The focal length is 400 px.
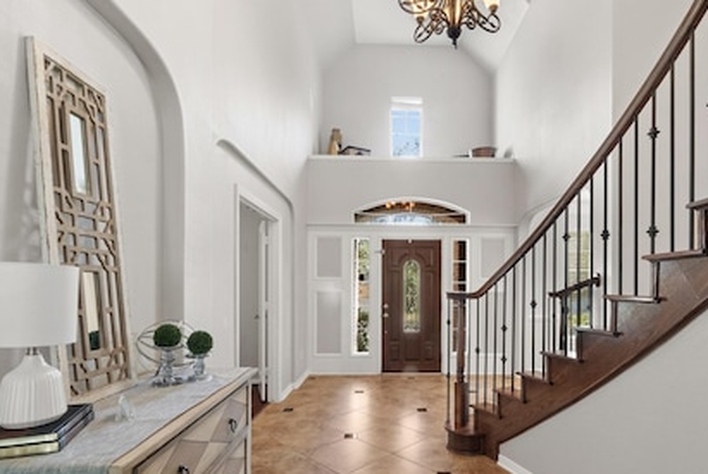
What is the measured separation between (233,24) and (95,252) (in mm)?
2241

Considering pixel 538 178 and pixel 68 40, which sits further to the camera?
pixel 538 178

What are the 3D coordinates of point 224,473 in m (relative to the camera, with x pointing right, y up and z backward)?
(-0.53, -0.99, -1.60)

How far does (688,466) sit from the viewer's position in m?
1.34

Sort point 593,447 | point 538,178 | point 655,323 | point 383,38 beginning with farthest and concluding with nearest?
point 383,38
point 538,178
point 593,447
point 655,323

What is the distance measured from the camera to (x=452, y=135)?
7223 mm

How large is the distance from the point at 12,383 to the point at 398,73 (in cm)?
735

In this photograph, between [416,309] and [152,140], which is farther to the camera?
[416,309]

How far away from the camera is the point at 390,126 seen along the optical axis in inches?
292

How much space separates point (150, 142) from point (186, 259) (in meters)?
0.64

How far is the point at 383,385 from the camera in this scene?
5.13 m

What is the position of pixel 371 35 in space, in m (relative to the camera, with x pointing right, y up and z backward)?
(0.36, 3.36, -7.31)

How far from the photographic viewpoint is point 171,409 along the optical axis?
4.49ft

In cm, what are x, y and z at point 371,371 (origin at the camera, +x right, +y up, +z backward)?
(29, -203, -572)

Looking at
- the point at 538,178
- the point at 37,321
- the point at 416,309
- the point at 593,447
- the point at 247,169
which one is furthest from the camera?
the point at 416,309

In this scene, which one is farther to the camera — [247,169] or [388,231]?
[388,231]

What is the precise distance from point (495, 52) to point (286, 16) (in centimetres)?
346

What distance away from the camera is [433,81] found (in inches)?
291

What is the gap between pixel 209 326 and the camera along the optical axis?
8.49 ft

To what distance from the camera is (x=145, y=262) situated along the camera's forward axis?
7.14 feet

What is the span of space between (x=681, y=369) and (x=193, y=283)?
247 cm

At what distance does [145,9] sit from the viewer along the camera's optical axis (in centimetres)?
214

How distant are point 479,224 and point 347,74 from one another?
146 inches
